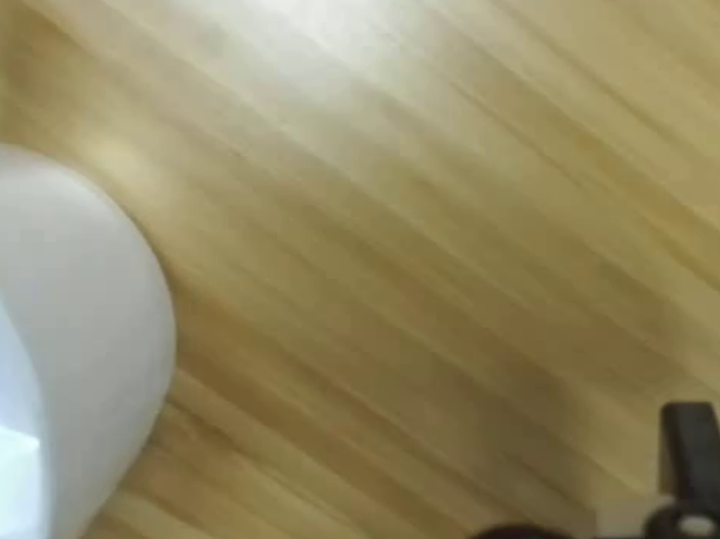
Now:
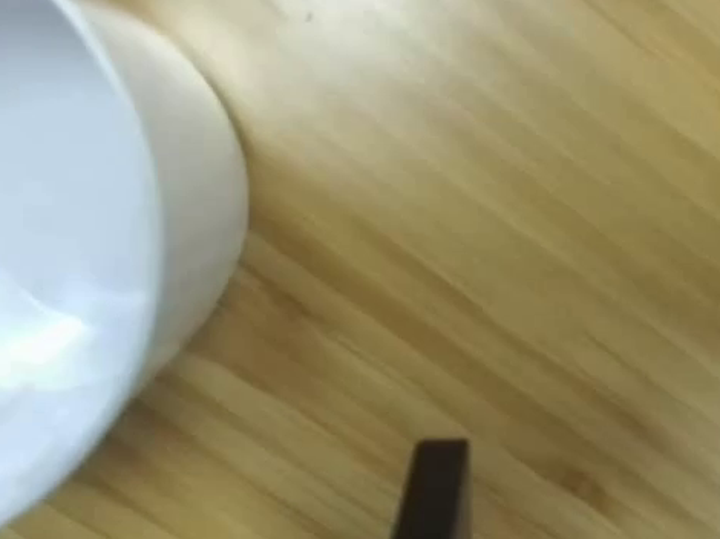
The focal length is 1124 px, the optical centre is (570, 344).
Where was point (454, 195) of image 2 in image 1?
[381, 326]
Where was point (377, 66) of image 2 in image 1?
[302, 201]
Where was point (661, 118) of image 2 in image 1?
[590, 248]
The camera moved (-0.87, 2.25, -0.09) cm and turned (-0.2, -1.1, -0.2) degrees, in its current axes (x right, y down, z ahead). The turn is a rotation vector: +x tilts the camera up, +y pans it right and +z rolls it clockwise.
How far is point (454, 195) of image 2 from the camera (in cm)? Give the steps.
Match in image 1: (381, 326)
Lens distortion: small
Without the rotation = (381, 326) rotated by (0.2, 1.1, 0.2) degrees = (403, 322)
Disparity in y = 322 - 195 = 127 px
Pixels from centre = 322 - 344 = -22 px
Depth = (focal length · move down - pixels from centre · move ahead) / disparity = (1124 · 2.25 - (-22) · (-0.09)) / 127 = (2529 - 1.98) / 127 = 2527.02 / 127 = 19.9 cm
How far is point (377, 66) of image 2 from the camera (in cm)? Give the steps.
Match in image 1: (302, 201)
Lens distortion: small
Without the rotation = (302, 201) rotated by (0.2, 1.1, 0.2) degrees = (325, 197)
Disparity in y = 197 - 66 = 131 px
Pixels from centre = 197 - 344 = -147 px
Depth = (focal length · move down - pixels from centre · move ahead) / disparity = (1124 · 2.25 - (-147) · (-0.09)) / 131 = (2529 - 13.23) / 131 = 2515.77 / 131 = 19.2 cm
